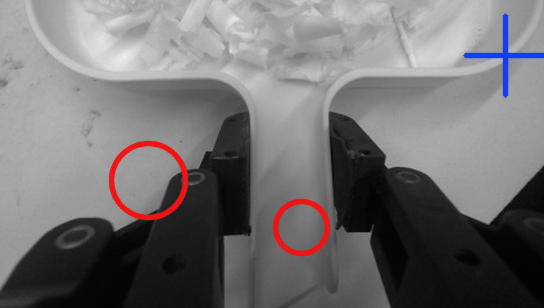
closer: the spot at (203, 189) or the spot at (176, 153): spot at (203, 189)
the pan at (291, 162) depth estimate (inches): 3.9
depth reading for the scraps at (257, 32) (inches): 3.7
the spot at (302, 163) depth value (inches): 3.9
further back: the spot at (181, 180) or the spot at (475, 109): spot at (475, 109)
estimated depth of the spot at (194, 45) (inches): 3.9
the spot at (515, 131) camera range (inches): 4.2
